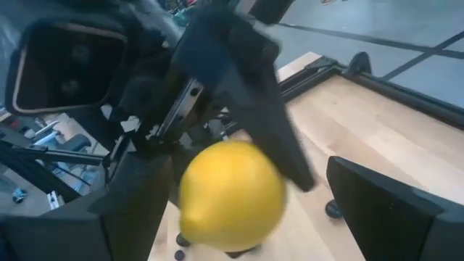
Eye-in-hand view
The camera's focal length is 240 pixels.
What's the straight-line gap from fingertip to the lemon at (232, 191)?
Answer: ~1.2 inches
